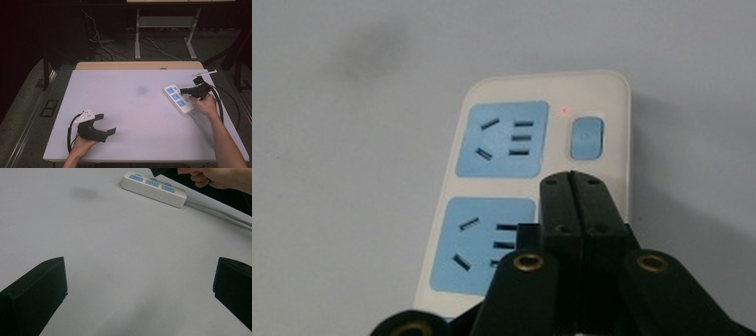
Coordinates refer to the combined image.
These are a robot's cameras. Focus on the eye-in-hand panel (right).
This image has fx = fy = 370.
camera range to the small red light located at <566, 110>:
5.6 inches
the blue switch button located at <588, 137> breadth:
0.4 inches
estimated depth of the blue switch button located at <588, 137>:
5.3 inches
